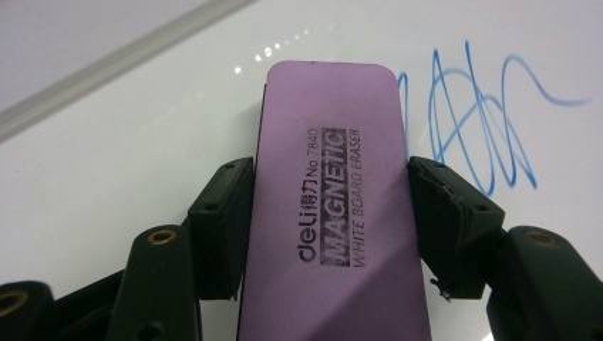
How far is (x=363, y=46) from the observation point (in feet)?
0.547

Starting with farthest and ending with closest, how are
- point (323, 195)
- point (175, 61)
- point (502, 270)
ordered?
point (175, 61) > point (323, 195) > point (502, 270)

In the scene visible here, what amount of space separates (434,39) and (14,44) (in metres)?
0.250

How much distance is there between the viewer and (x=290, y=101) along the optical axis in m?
0.101

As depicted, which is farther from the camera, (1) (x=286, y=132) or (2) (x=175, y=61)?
(2) (x=175, y=61)

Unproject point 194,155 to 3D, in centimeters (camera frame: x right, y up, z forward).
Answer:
(-5.0, 0.7, 14.4)

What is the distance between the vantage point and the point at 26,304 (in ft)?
0.167

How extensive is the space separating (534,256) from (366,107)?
0.060 meters

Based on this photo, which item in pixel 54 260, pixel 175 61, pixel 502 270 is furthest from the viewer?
pixel 175 61

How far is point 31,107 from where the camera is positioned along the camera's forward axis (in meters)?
0.159

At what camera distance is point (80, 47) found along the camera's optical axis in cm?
18.5

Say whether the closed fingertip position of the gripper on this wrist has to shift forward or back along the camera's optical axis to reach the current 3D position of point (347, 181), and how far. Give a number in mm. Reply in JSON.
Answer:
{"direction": "back", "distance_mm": 25}

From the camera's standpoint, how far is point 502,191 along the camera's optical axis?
131 millimetres

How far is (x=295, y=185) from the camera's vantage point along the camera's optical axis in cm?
8.8

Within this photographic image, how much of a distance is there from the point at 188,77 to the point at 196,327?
0.144 metres

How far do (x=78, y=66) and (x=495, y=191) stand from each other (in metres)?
0.228

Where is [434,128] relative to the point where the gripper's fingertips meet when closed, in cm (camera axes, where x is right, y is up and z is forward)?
(5.3, 2.7, 3.1)

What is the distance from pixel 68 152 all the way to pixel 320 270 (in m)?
0.140

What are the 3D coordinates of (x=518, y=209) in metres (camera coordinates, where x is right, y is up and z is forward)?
(0.090, -0.016, 0.127)

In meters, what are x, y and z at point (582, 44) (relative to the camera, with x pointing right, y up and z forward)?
(0.148, 0.067, 0.162)

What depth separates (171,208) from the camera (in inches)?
5.27

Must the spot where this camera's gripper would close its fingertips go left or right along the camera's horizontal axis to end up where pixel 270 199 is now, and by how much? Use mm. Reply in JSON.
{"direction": "left", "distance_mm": 18}

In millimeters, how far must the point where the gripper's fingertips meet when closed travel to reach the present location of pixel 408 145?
52

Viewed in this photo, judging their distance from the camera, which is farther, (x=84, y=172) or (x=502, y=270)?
(x=84, y=172)

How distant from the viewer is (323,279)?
7.7 cm

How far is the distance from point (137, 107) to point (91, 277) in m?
0.082

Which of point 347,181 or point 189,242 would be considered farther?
point 347,181
